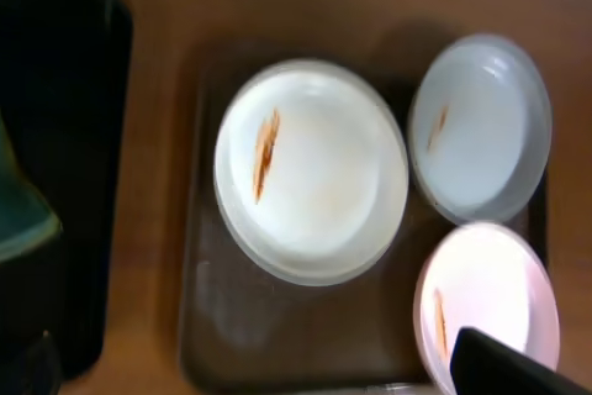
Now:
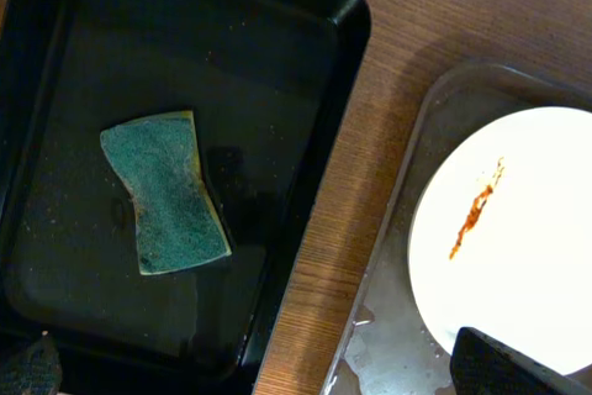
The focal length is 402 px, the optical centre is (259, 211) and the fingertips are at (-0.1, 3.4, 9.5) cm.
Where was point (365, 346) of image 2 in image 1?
[209, 287]
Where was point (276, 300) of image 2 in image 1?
[105, 256]
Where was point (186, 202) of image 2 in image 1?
[3, 186]
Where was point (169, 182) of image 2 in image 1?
out of view
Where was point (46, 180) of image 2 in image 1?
out of view
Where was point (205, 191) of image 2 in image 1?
[25, 179]
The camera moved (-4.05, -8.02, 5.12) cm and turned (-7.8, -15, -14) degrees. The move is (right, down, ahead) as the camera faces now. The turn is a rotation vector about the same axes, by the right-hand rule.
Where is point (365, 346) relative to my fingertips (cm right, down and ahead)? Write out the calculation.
Match in image 1: (209, 287)
Lens distortion: small
Corrected for the turn = (209, 287) rotated by (7.8, 15, 14) degrees = (304, 230)
Parallax in y = 230 − 346 = -116 px
Pixels from centre = 230 − 211 = 19 px
Depth = (focal length × move down − pixels from centre × move ahead) ÷ parallax = (402 × (-8.02) − 19 × 5.12) ÷ (-116) = (-3224.04 − 97.28) ÷ (-116) = -3321.32 ÷ (-116) = 28.6 cm
Right of the camera = (x − centre x) × depth ÷ focal length = (365 − 259) × 28.6 ÷ 402 = 7.5 cm
Down from the camera = (y − centre y) × depth ÷ focal length = (346 − 211) × 28.6 ÷ 402 = 9.6 cm
From the fingertips = (right, down, depth) − fingertips = (7.5, 9.6, 28.6) − (-0.1, 3.4, 9.5) = (7.6, 6.2, 19.1) cm
Would closing now pinch that exact spot? no
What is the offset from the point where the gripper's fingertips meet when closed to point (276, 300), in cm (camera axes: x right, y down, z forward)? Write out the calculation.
Match in image 1: (105, 256)
Lens distortion: small
Corrected for the turn = (105, 256) rotated by (7.8, 15, 14) degrees = (217, 176)
Parallax in y = 176 − 300 = -124 px
Pixels from centre = 176 − 211 = -35 px
Depth = (focal length × move down − pixels from centre × move ahead) ÷ parallax = (402 × (-8.02) − (-35) × 5.12) ÷ (-124) = (-3224.04 − (-179.2)) ÷ (-124) = -3044.84 ÷ (-124) = 24.6 cm
Right of the camera = (x − centre x) × depth ÷ focal length = (276 − 259) × 24.6 ÷ 402 = 1.0 cm
Down from the camera = (y − centre y) × depth ÷ focal length = (300 − 211) × 24.6 ÷ 402 = 5.4 cm
From the fingertips = (right, down, depth) − fingertips = (1.0, 5.4, 24.6) − (-0.1, 3.4, 9.5) = (1.1, 2.0, 15.1) cm
Would closing now pinch that exact spot? no
